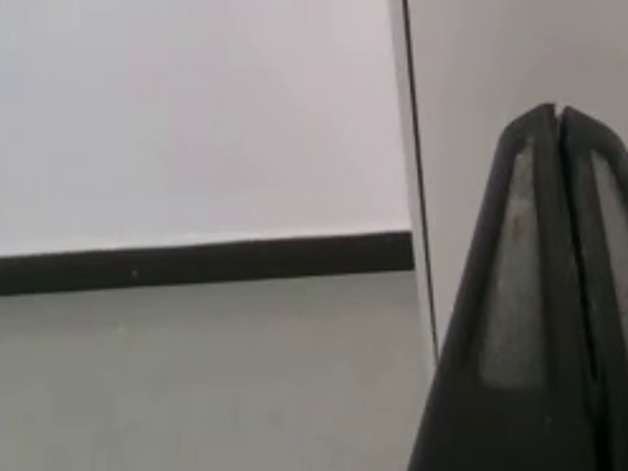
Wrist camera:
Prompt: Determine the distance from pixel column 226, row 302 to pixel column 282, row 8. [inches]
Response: Approx. 19.0 in

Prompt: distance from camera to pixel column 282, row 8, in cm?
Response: Approx. 98.6 cm

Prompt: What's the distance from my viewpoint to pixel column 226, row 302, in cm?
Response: Approx. 129.3 cm

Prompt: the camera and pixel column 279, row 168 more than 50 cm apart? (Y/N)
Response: Y

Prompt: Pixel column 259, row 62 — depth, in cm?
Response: Approx. 104.3 cm

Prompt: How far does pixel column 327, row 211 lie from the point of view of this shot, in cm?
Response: Approx. 122.2 cm

